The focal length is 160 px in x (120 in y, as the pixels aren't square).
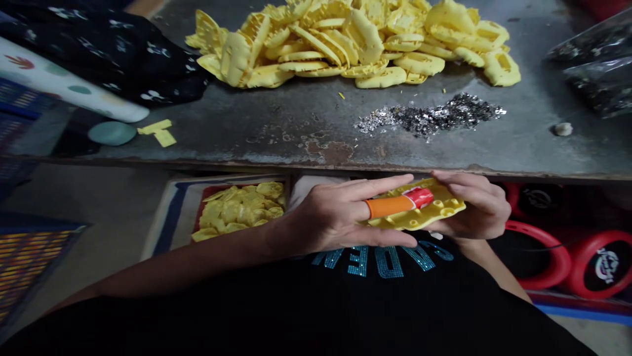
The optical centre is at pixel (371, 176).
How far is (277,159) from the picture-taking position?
0.310 metres

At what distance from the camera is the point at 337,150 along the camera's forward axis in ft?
1.024

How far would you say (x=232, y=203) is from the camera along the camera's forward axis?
0.693 metres

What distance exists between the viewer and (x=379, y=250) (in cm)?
16.2

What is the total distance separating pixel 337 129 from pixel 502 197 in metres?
0.305

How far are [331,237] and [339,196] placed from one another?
4.4cm

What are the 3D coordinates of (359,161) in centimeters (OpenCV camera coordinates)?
(-2.2, -3.7, 30.2)

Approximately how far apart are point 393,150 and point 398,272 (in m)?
0.248

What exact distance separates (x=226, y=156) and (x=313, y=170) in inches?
6.57

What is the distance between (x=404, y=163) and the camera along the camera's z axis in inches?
11.74

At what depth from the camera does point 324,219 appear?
0.387 feet

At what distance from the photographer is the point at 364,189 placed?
14.6cm

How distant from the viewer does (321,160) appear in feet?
1.001

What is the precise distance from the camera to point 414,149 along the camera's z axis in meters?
0.310

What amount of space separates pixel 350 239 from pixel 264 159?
0.284m

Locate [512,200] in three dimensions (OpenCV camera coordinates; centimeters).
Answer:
(56.4, 12.4, 63.6)

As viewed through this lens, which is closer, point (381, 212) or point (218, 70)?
point (381, 212)

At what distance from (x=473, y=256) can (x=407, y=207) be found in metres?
0.156

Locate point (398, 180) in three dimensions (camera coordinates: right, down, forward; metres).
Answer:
(0.029, 0.006, 0.164)
